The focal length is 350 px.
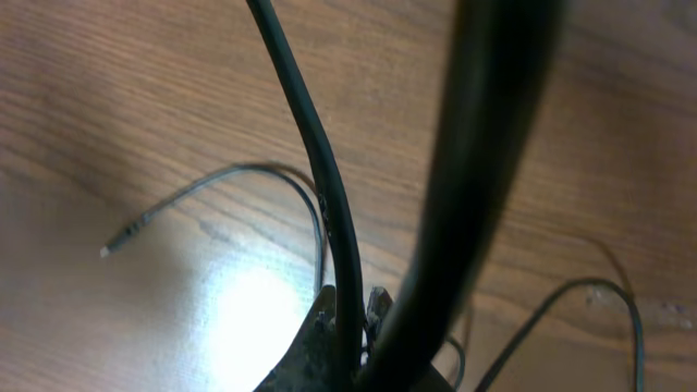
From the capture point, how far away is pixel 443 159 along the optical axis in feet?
0.88

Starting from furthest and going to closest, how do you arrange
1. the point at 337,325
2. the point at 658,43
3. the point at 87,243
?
the point at 87,243 → the point at 658,43 → the point at 337,325

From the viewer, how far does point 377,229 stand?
27.7 cm

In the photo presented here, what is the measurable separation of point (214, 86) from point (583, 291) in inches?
12.91

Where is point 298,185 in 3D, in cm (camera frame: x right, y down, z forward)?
(-3.6, -0.7, 27.7)

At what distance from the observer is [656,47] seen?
250mm

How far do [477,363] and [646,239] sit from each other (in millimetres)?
160

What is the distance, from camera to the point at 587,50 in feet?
0.83

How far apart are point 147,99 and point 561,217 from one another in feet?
1.09

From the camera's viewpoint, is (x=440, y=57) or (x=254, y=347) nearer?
(x=440, y=57)

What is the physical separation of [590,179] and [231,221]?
278 millimetres

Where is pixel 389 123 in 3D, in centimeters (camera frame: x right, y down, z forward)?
(3.3, -5.3, 26.8)

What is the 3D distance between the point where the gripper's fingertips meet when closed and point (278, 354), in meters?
0.23

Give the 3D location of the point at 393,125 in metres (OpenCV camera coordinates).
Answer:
(0.037, -0.052, 0.267)

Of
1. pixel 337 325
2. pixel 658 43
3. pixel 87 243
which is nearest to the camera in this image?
pixel 337 325

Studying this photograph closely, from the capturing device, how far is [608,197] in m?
0.26

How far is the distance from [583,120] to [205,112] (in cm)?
28.6

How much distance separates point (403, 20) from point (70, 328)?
1.230 feet

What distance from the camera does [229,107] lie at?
0.897 ft

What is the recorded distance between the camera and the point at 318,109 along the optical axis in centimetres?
26.9

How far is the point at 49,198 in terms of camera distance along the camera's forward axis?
0.29 m

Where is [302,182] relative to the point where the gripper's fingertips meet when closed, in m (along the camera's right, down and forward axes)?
(-0.033, -0.044, 0.182)

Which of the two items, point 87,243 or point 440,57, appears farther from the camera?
point 87,243

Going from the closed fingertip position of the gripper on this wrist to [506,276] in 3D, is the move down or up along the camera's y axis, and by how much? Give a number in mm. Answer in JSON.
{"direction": "down", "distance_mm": 29}

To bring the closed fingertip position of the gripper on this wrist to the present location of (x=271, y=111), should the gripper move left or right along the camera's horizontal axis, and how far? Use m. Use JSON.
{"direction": "left", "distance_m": 0.056}

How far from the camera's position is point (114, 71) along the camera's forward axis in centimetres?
27.6
